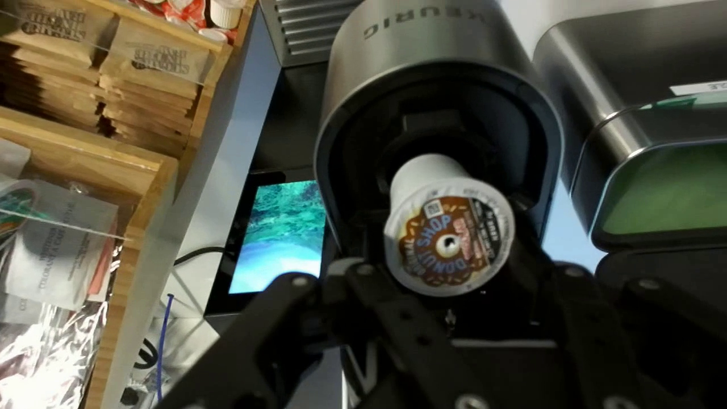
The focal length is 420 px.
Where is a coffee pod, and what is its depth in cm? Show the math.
Pixel: (450, 222)
Endpoints: (388, 218), (513, 237)
Apparent size = √((513 - 388)² + (237 - 218)²) = 126 px
True size ≈ 4.8 cm
Depth = focal length · true size / apparent size = 420 · 4.8 / 126 = 16.0 cm
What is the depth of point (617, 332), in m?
0.09
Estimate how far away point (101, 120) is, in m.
0.32
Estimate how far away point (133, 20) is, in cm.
30.6
